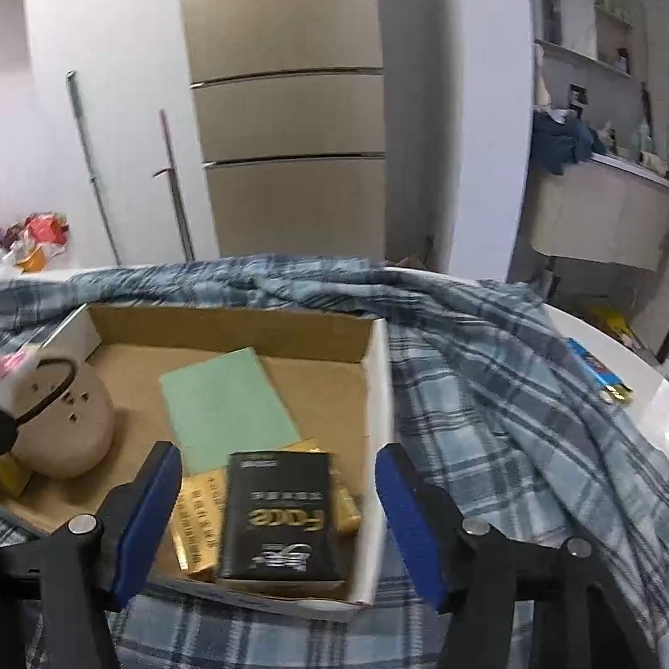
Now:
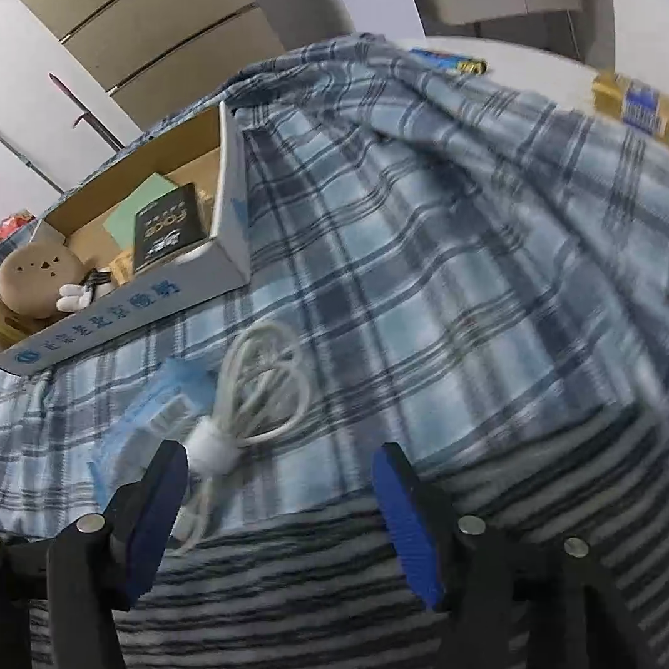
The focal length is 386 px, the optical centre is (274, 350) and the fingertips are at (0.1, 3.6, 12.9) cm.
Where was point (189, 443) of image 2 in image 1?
out of view
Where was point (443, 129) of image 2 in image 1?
[616, 530]
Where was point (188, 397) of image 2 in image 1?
out of view
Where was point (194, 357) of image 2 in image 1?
out of view
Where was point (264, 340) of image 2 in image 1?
out of view
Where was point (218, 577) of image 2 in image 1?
out of view
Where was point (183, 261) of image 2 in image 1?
[304, 605]
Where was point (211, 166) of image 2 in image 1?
[326, 389]
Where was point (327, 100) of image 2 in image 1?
[492, 386]
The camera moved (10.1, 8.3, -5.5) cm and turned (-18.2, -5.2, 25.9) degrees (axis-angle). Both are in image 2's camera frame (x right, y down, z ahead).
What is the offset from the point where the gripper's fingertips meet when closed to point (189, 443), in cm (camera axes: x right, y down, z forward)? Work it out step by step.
In image 1: out of view, so can't triangulate
Depth by eye: about 14.9 cm
Right of the camera: about -3.4 cm
Down from the camera: about 3.8 cm
From the fingertips = (right, down, depth) - fingertips = (-3.4, 3.8, 14.9) - (0.1, 3.6, 12.9) = (-3.5, 0.2, 2.0) cm
Between the fingers? no
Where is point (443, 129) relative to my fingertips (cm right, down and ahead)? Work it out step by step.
In image 1: (616, 530)
Lens distortion: too large to triangulate
Depth by eye: about 16.1 cm
Right of the camera: about 8.7 cm
Down from the camera: about -11.3 cm
From the fingertips = (right, down, depth) - fingertips = (8.7, -11.3, 16.1) - (0.1, 3.6, 12.9) = (8.6, -14.9, 3.2) cm
Between the fingers? no
